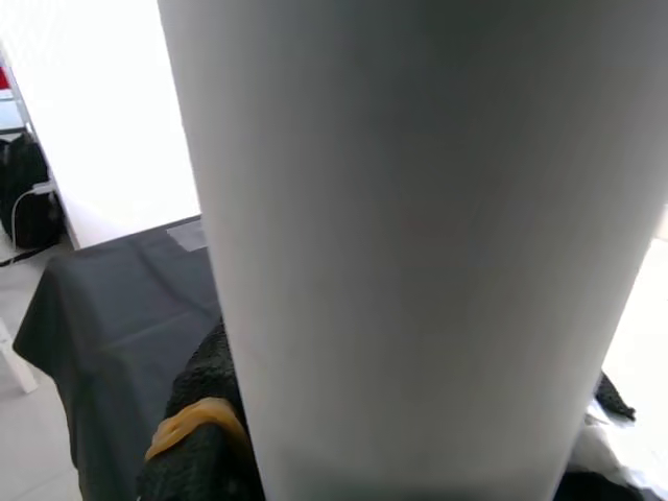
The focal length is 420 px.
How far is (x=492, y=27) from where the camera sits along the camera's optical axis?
0.036m

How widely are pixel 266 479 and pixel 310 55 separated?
0.058m

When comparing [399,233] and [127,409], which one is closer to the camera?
[399,233]

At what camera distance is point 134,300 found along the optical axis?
0.990 ft

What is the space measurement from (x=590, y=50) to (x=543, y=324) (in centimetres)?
2.9

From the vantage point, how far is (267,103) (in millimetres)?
41

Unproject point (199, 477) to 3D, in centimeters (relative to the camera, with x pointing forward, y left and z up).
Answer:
(5.7, 1.9, -3.1)

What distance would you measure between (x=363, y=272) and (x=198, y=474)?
3.8 centimetres

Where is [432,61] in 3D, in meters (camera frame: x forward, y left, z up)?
(0.037, -0.008, 0.016)

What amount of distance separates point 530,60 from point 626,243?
0.082 ft

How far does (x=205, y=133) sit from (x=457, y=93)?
2.8 cm

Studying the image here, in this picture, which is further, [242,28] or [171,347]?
[171,347]

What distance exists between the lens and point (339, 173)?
0.137ft

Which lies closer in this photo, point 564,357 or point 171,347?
point 564,357

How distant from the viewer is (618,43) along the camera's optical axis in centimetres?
3.7

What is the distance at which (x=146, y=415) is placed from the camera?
0.218 metres

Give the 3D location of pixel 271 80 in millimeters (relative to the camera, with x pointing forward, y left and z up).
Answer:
(40, 6, 16)

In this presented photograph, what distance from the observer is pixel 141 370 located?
0.245 meters

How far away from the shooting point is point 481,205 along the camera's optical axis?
0.137 feet

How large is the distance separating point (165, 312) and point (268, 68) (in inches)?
11.03

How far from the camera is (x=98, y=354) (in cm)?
25.5
